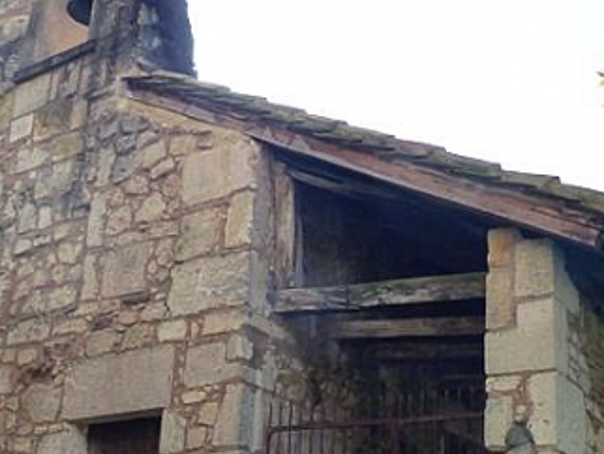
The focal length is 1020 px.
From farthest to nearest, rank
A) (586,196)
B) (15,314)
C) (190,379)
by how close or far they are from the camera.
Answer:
(15,314), (190,379), (586,196)

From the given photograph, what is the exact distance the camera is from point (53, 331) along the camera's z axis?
630 cm

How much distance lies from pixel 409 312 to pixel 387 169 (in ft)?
2.91

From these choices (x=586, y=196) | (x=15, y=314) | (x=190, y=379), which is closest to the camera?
(x=586, y=196)

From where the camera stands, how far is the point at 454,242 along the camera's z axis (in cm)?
638

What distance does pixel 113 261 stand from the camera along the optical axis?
6.14m

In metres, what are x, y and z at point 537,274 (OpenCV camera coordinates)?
(1.07, 0.22, 4.62)

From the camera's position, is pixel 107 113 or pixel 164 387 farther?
pixel 107 113

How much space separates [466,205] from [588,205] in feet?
1.92

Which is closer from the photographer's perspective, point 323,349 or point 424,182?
point 424,182

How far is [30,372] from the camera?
6320 millimetres

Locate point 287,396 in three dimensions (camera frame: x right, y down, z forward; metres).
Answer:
(-0.08, 0.93, 5.50)

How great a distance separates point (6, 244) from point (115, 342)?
57.0 inches

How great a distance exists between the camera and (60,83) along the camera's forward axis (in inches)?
278

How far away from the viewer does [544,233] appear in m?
4.58

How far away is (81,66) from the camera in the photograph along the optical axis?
696 centimetres

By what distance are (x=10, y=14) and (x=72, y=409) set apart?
132 inches

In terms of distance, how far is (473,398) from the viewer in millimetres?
6359

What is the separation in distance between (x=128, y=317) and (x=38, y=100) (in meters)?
2.06

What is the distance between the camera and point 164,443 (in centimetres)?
537

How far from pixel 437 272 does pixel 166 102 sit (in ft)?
6.86

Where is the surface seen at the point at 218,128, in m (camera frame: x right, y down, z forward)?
(-0.48, -0.56, 5.91)

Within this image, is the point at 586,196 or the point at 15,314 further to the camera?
the point at 15,314
